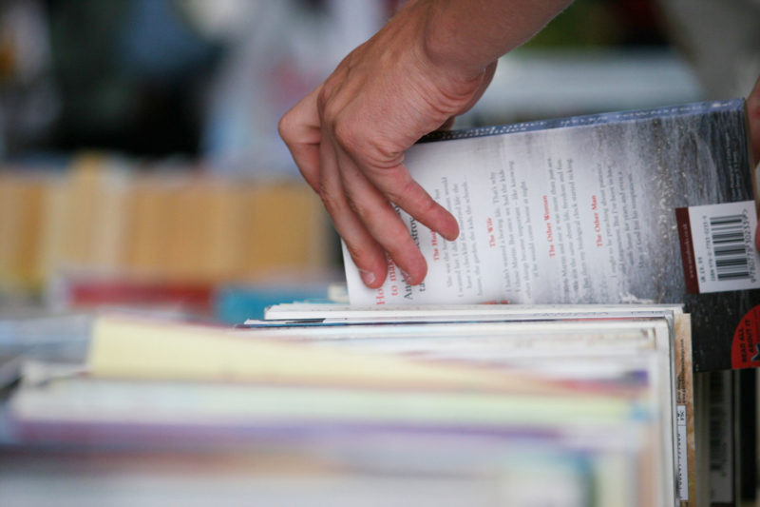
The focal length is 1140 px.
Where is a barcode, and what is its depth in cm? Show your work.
Location: (730, 247)
Edge pixels: (725, 216), (733, 279)
Span in pixels = sqrt((733 - 725)**2 + (279 - 216)**2) = 64 px
Real span ~ 3.0 cm
Distance = focal length * real span / span in pixels = 1140 * 3.0 / 64 = 53.4 cm
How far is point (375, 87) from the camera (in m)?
0.546
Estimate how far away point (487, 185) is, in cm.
56.7
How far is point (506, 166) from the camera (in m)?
0.566
